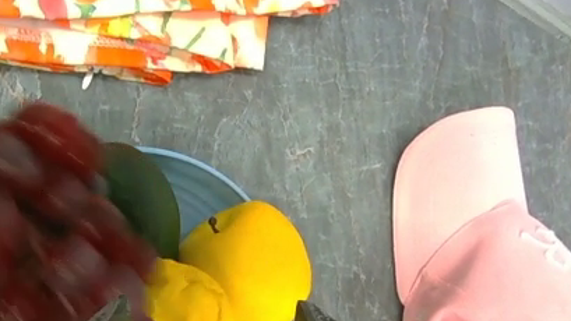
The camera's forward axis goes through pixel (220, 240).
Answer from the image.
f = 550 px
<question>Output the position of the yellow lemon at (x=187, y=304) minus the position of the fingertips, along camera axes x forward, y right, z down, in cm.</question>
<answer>(9.5, -1.3, 0.8)</answer>
